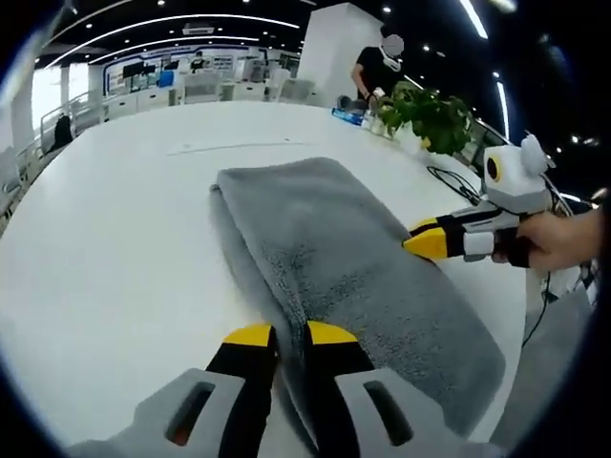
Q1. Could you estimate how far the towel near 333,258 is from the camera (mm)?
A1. Close to 155 mm.

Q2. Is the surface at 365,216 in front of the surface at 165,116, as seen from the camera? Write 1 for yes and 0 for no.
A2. 1

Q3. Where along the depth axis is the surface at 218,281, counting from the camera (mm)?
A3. Depth: 140 mm.

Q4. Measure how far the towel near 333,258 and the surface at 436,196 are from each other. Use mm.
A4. Looks like 376 mm.

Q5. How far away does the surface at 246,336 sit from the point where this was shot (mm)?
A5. I'd say 89 mm.

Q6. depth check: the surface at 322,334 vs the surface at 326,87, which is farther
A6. The surface at 326,87 is farther.

